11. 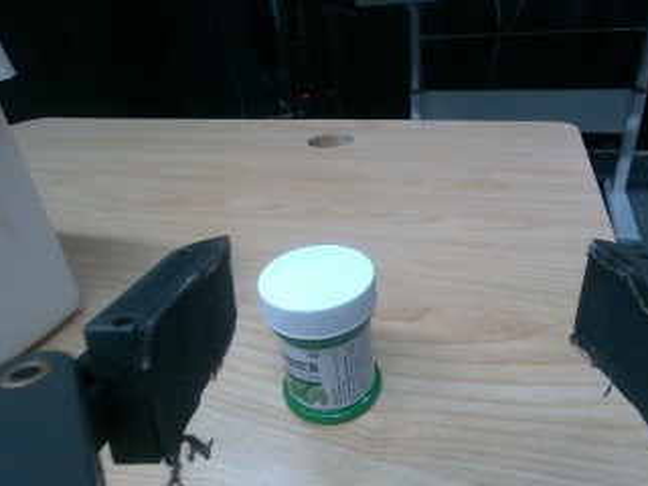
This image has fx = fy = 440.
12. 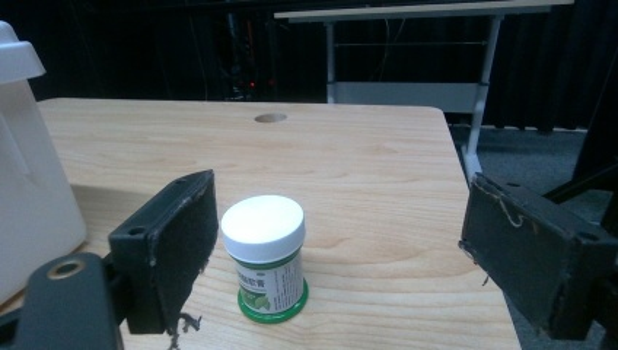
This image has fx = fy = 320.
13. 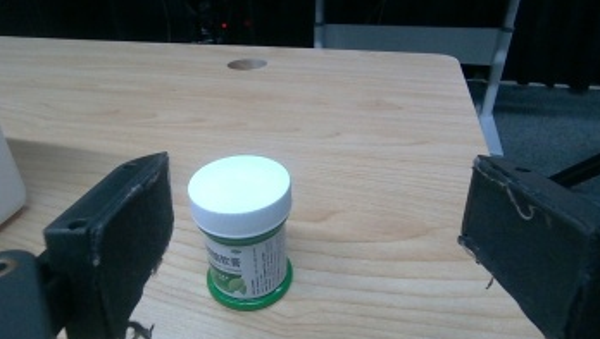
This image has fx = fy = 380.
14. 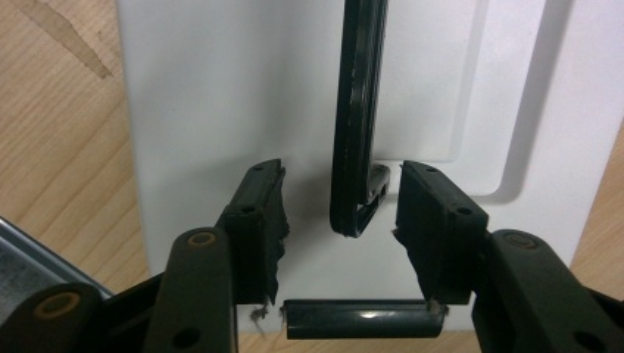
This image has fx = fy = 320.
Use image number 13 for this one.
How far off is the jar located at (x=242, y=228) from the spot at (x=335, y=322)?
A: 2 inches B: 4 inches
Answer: A: 2 inches
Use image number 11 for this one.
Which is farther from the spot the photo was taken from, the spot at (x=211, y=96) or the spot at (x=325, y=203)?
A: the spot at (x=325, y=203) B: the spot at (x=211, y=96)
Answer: B: the spot at (x=211, y=96)
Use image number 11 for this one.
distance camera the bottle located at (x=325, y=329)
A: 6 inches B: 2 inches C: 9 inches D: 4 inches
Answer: A: 6 inches
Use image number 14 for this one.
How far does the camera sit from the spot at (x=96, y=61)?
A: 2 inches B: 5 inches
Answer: B: 5 inches
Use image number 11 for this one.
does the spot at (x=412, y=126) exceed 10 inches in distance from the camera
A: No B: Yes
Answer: B: Yes
